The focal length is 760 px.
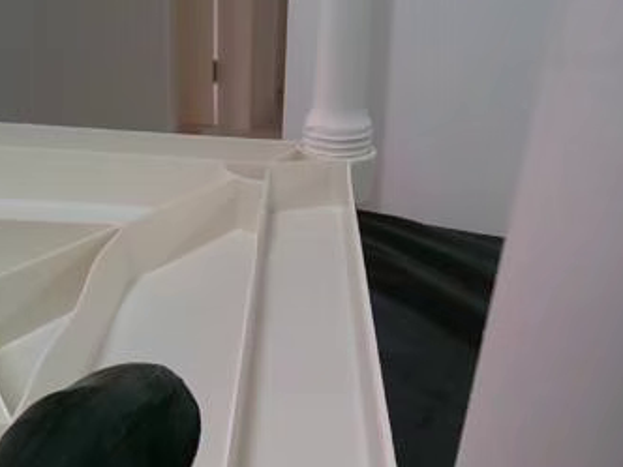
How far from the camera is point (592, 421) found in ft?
0.180

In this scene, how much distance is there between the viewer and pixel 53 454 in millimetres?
71

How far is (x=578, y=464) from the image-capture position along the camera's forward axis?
2.21 inches

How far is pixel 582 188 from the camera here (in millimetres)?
55

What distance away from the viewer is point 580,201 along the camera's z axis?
5.5cm

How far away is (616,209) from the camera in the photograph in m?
0.052

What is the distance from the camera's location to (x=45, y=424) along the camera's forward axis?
78 mm
